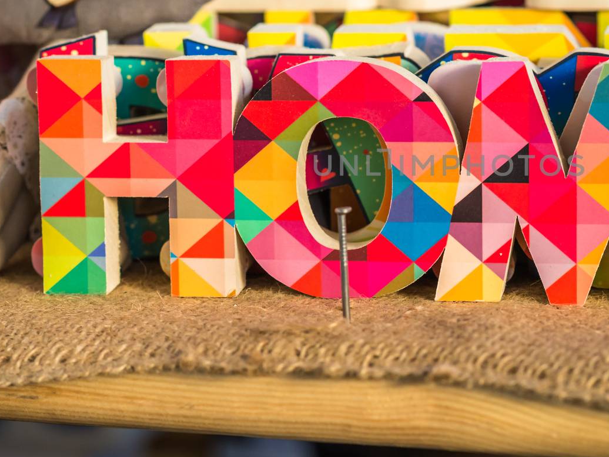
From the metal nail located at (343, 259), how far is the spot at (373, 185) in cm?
7.3
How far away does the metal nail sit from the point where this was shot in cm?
57.0
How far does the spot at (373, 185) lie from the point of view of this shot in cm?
63.7
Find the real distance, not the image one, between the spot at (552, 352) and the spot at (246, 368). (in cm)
12.6
